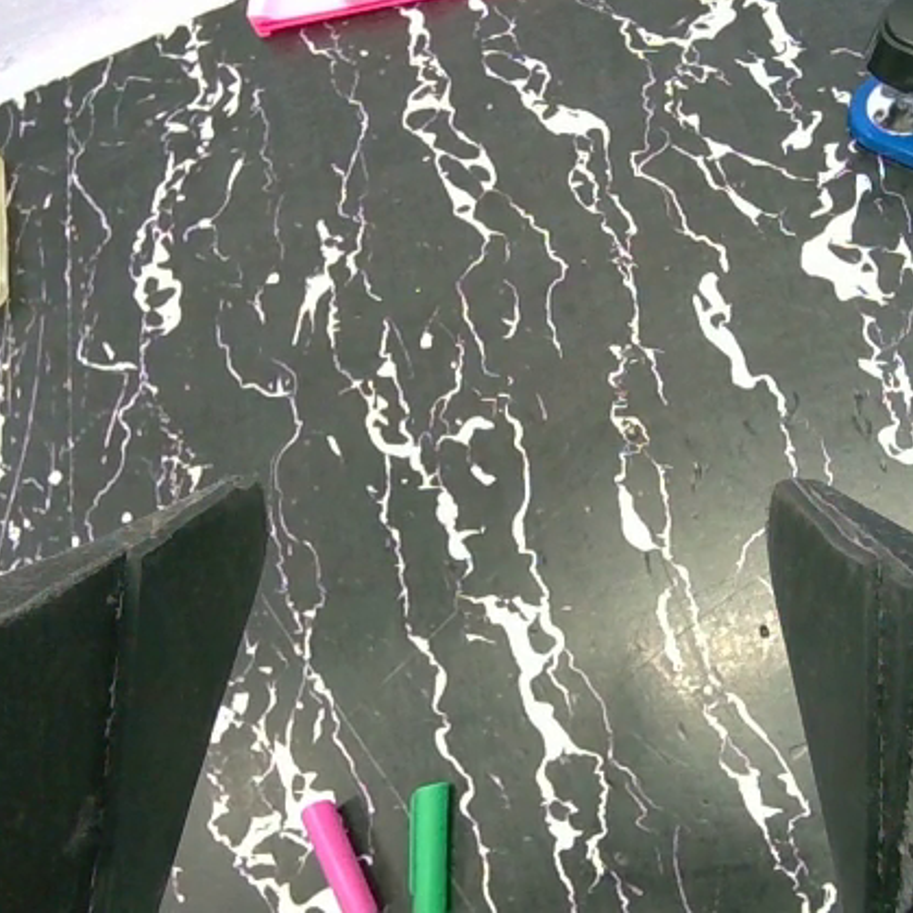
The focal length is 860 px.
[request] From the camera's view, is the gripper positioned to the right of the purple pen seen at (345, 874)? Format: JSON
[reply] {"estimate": true}
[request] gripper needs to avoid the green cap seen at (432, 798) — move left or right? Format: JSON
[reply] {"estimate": "right"}
